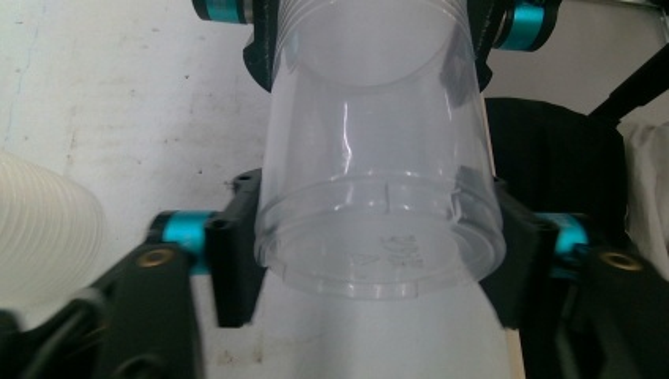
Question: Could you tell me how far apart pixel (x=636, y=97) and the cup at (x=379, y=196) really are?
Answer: Just about 0.571 m.

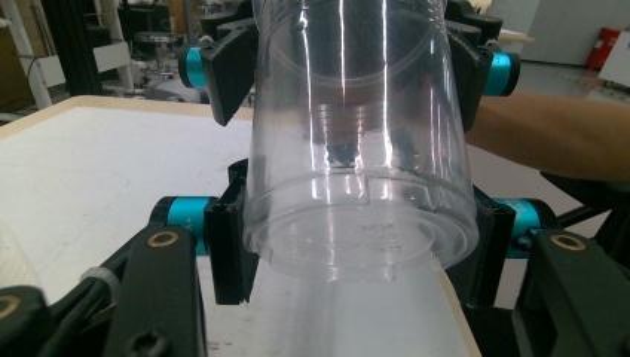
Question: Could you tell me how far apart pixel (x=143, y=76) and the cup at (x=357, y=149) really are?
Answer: Just about 3.037 m.

